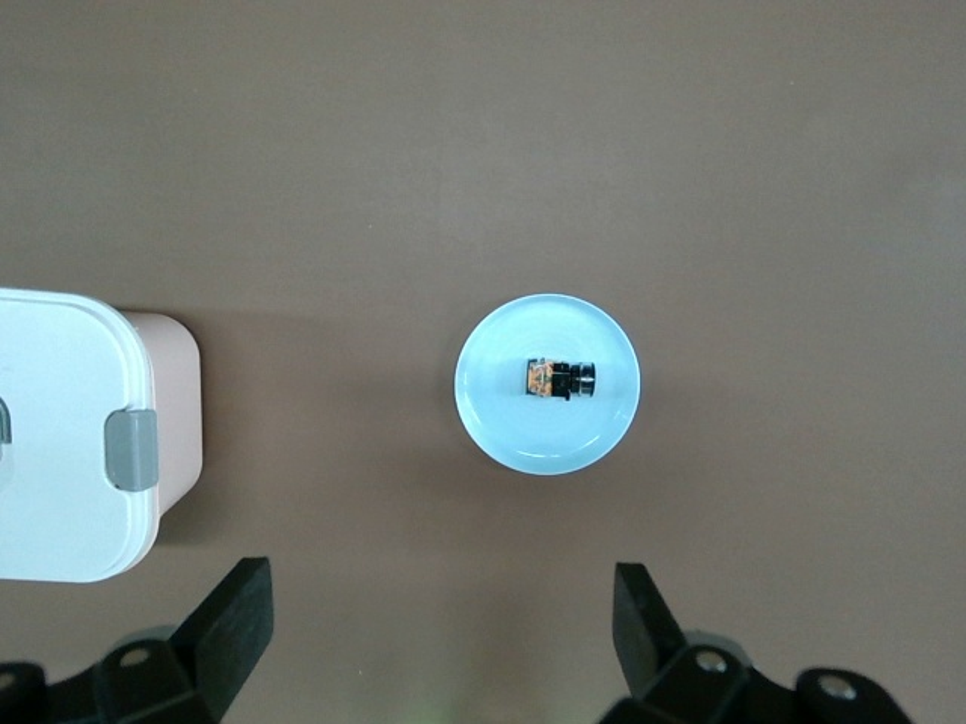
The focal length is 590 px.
how wide is the light blue plate, more than 8 cm? Yes or no? -> yes
